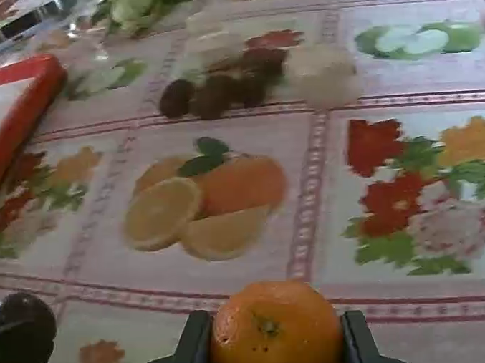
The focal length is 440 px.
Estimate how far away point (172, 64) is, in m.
0.313
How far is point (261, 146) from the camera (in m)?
0.236
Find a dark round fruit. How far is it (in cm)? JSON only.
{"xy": [176, 95], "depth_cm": 26.6}
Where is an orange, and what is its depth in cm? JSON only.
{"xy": [276, 338], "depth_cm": 10.0}
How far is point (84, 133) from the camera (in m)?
0.290
